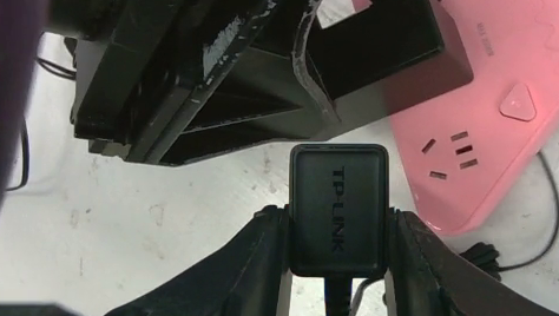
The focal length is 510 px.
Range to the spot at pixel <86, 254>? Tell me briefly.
In this image, the depth of the spot at pixel <86, 254> is roughly 0.336 m.
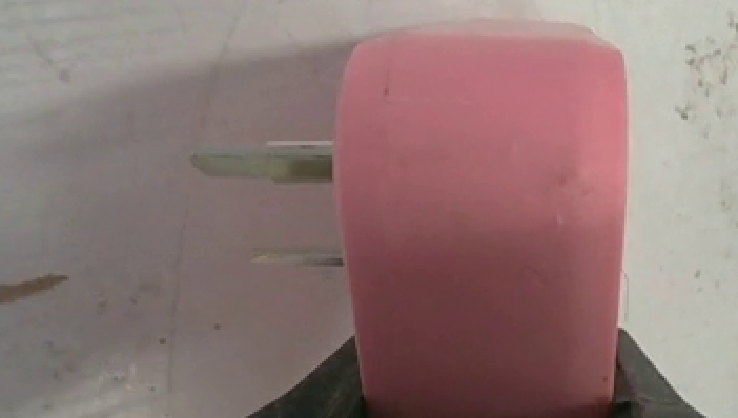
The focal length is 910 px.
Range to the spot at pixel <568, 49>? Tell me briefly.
In this image, the depth of the spot at pixel <568, 49> is roughly 0.095 m.
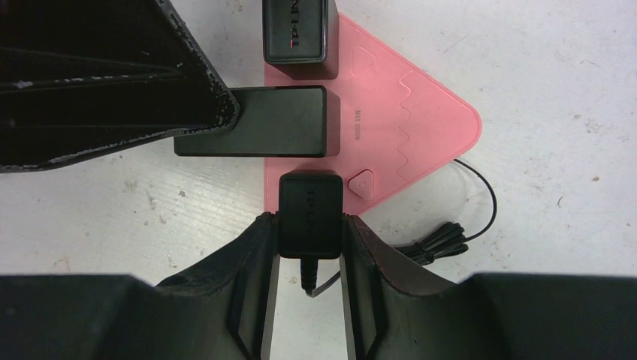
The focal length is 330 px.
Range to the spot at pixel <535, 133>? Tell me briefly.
In this image, the depth of the spot at pixel <535, 133> is roughly 0.217 m.
